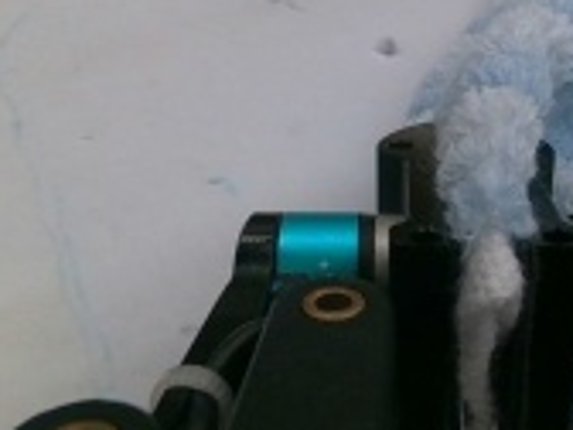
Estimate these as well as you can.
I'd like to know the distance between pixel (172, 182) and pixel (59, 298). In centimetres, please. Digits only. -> 3.4
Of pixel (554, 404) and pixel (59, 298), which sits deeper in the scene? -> pixel (59, 298)
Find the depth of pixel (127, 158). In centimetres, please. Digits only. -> 17.7
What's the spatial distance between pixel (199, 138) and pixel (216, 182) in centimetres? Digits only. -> 1.4
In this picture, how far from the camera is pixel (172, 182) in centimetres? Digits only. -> 17.2
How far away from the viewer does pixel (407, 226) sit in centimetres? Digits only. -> 8.4
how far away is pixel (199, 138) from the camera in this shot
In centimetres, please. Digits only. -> 17.9
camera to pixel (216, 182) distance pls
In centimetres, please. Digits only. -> 17.2
